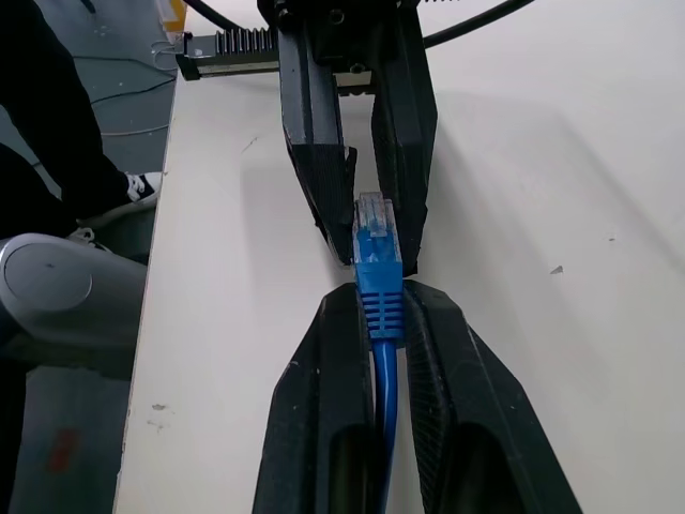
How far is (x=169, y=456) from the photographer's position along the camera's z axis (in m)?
0.134

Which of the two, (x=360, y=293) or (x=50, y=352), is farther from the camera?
(x=50, y=352)

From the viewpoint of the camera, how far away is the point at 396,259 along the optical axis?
9.8 centimetres

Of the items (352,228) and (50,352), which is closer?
(352,228)

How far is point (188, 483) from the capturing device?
0.425ft

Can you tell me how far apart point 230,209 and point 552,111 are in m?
0.177

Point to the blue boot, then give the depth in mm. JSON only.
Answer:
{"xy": [380, 295], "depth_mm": 94}

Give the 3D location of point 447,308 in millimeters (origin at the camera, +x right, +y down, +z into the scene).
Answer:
(21, 10, 80)

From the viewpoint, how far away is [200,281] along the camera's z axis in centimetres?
16.8

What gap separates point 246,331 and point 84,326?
0.723ft

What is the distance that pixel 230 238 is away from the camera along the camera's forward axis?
17.8 cm

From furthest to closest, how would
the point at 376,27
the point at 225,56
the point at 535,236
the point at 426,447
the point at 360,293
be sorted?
the point at 535,236 → the point at 225,56 → the point at 376,27 → the point at 360,293 → the point at 426,447

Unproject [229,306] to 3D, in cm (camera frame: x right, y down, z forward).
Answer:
(-4.2, 1.9, 16.1)

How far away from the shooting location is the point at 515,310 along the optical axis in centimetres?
16.0

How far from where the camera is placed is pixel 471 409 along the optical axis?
0.061m

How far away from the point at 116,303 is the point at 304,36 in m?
0.282

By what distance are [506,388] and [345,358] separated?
0.026m

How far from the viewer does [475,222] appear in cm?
18.4
